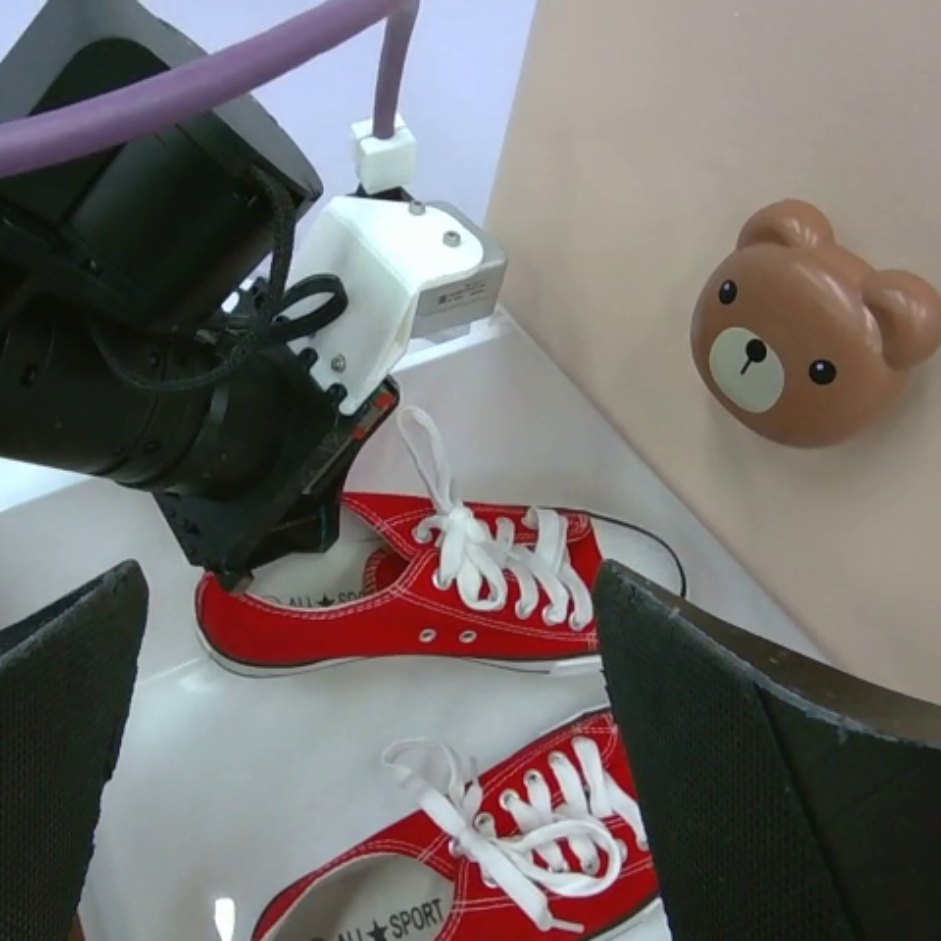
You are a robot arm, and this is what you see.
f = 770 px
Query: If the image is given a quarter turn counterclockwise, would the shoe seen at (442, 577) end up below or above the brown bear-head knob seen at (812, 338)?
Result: below
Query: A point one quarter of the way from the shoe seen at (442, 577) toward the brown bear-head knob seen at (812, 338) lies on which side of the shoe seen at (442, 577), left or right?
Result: right
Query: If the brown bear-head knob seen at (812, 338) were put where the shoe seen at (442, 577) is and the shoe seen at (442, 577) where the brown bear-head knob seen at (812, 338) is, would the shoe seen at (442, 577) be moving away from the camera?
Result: no
